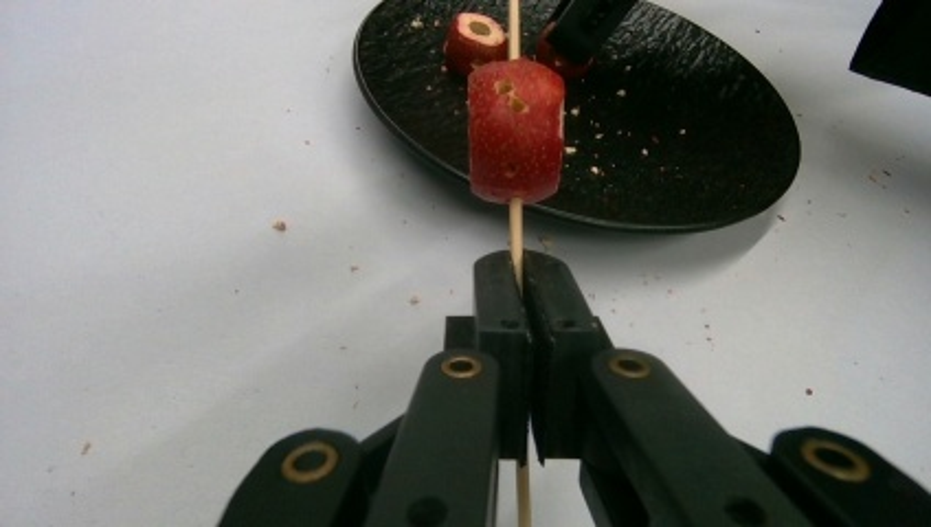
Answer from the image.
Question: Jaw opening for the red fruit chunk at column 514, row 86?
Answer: 0.7in

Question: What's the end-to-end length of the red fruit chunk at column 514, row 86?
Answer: 1.1in

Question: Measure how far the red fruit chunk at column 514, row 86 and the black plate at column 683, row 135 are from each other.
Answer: 6.4in

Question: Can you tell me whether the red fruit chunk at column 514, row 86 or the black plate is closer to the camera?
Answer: the red fruit chunk

